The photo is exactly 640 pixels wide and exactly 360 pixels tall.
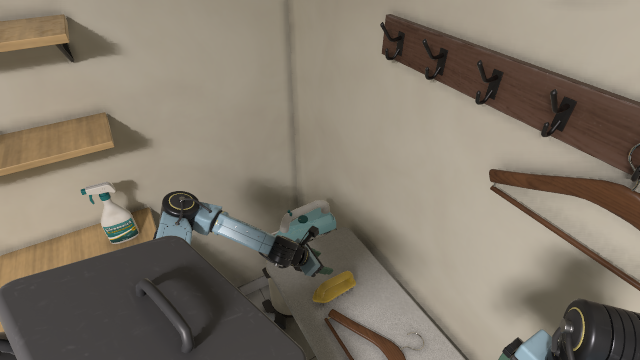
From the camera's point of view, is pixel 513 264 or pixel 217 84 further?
pixel 217 84

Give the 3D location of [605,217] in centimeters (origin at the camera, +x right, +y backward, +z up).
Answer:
(49.3, -61.2, -6.5)

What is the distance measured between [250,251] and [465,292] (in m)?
1.319

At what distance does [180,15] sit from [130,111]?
38.6 cm

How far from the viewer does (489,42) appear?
27.36 inches

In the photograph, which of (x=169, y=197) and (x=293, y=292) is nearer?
(x=169, y=197)

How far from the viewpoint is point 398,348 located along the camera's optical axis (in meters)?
1.066

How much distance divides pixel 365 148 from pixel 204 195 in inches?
33.24

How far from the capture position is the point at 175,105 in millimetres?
1356

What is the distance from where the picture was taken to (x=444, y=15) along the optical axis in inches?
30.13

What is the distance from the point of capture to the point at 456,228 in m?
0.945

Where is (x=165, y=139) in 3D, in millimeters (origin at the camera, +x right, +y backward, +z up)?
(-615, -1409, 161)

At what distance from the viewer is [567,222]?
67.3 cm

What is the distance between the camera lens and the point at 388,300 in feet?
3.958

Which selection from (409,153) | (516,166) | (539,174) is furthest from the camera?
(409,153)

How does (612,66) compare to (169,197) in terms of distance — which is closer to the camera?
(612,66)

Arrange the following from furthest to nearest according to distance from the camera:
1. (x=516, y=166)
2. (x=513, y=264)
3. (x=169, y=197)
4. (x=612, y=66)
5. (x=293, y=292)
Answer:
(x=293, y=292)
(x=169, y=197)
(x=513, y=264)
(x=516, y=166)
(x=612, y=66)

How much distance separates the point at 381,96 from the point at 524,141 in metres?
0.445

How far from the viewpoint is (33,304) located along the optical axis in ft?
1.163

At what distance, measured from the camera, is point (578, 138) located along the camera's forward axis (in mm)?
592

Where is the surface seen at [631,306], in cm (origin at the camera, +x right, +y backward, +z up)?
(54.6, -62.1, -22.2)

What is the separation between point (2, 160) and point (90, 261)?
2.882 ft

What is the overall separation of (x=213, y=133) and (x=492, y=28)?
3.739 ft
